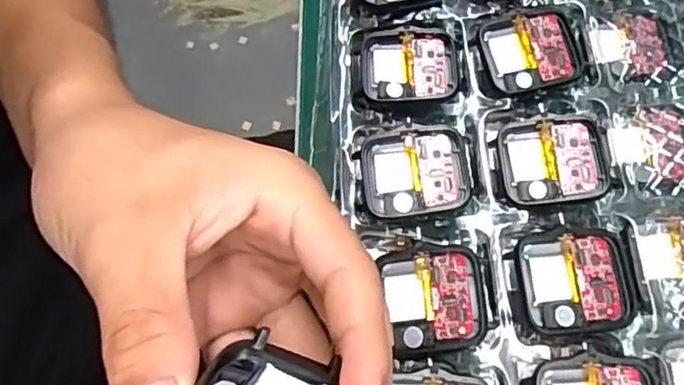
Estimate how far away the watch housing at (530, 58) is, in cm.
26.0
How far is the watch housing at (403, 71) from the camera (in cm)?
26.6
